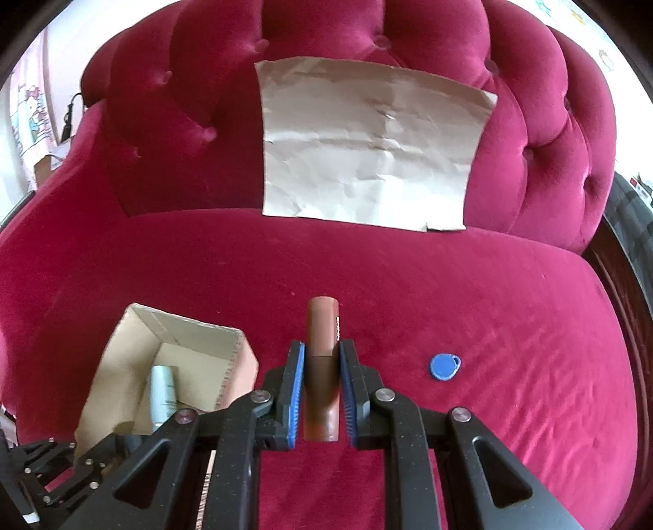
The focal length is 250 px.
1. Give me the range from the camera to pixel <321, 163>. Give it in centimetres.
33.1 centimetres.
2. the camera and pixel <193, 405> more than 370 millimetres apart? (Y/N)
N.
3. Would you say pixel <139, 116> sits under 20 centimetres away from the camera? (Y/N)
N.
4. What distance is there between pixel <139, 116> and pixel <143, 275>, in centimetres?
31.8 centimetres.
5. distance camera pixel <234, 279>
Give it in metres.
0.289 metres.
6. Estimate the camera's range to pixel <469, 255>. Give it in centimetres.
30.4 centimetres.
